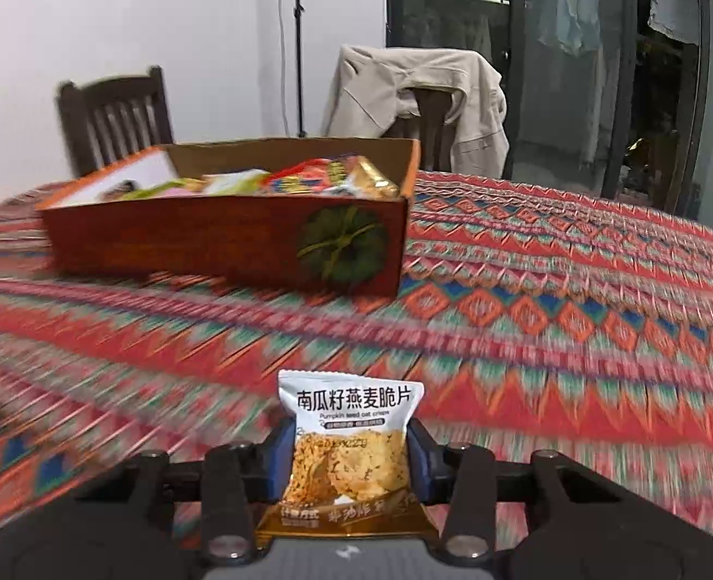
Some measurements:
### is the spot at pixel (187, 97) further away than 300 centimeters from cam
Nope.

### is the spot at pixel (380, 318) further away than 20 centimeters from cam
Yep.

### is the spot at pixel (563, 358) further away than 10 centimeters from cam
Yep.

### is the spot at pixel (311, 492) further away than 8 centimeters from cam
Yep.

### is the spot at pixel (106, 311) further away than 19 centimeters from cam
Yep.

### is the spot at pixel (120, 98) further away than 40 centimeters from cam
Yep.

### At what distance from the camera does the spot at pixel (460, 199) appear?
44.4 centimeters.

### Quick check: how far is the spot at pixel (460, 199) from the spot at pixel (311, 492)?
39.5 centimeters.

